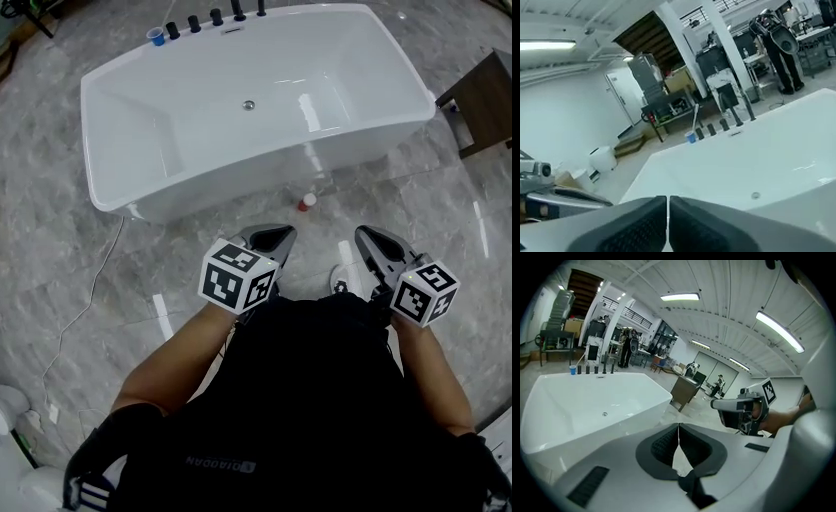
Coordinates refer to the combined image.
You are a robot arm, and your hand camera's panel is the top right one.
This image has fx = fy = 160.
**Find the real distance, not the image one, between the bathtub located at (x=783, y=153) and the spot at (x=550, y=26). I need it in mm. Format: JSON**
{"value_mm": 2949}

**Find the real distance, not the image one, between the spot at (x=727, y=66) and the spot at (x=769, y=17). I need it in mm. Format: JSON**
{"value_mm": 1274}

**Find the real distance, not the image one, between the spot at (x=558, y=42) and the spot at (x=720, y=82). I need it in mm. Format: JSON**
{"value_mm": 2729}

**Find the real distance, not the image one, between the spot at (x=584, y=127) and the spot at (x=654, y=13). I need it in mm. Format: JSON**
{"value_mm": 3187}

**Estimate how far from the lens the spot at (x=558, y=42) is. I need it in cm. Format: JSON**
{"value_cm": 195.8}

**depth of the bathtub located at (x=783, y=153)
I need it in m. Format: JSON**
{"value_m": 0.656}

